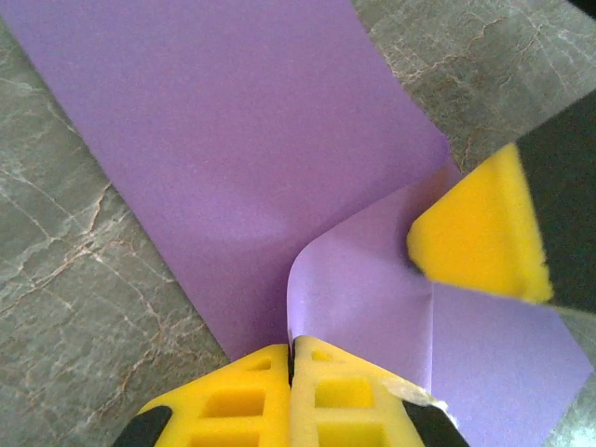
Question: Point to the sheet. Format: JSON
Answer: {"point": [233, 141]}

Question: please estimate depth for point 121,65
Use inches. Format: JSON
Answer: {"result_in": 4}

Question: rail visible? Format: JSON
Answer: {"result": false}

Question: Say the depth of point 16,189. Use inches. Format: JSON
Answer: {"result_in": 3}

